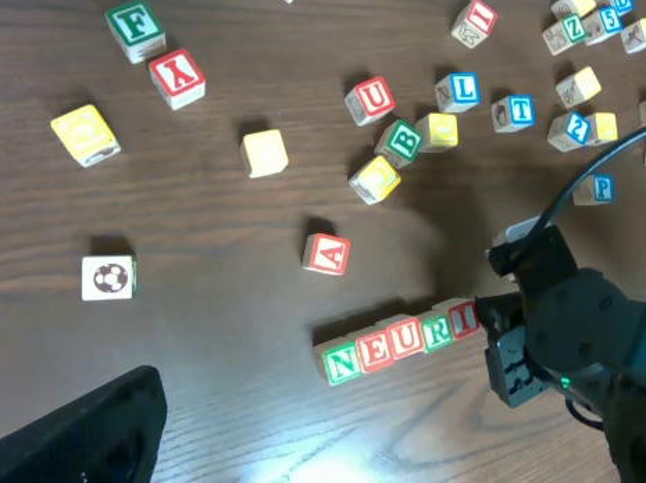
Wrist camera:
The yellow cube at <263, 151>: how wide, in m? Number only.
0.033
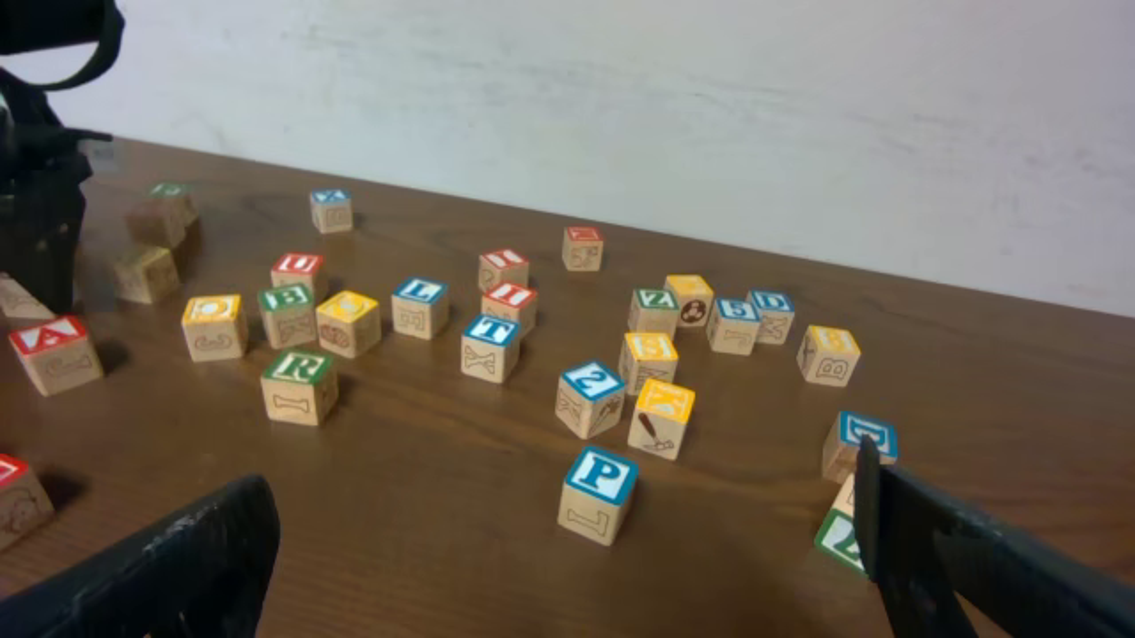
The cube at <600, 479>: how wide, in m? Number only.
0.032
